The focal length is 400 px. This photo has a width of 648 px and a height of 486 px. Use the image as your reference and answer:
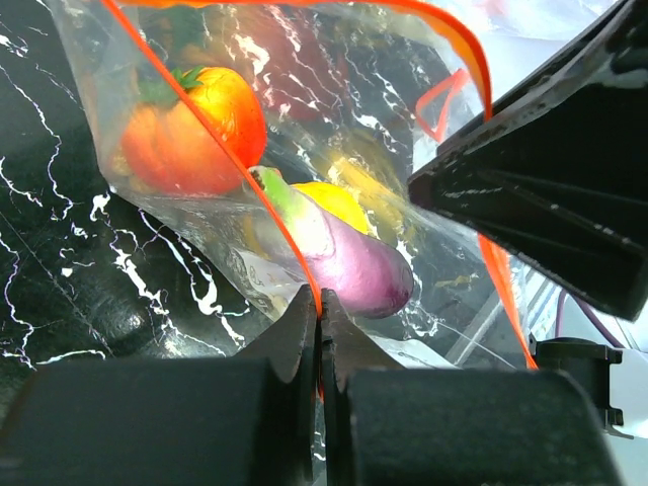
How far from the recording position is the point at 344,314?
0.365 ft

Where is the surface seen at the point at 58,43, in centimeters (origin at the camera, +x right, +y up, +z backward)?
(-20.4, 15.6, -29.8)

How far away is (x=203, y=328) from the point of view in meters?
0.314

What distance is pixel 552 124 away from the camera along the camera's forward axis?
0.309ft

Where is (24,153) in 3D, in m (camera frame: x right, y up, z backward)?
(-0.212, 0.066, -0.275)

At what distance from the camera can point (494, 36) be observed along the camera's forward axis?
0.525 metres

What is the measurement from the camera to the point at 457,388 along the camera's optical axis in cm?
3.3

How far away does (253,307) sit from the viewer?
1.109ft

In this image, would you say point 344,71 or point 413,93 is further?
point 413,93

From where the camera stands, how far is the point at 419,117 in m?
0.484

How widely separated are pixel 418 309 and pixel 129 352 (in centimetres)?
28.3

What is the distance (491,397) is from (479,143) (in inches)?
3.84

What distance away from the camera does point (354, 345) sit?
0.288ft

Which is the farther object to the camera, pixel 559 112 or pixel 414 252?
pixel 414 252

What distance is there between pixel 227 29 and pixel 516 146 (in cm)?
35.4

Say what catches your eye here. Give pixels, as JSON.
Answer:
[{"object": "eggplant", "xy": [349, 265]}]

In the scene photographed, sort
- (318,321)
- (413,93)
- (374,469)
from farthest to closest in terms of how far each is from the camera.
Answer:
(413,93) → (318,321) → (374,469)

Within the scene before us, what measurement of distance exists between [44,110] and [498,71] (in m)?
0.544
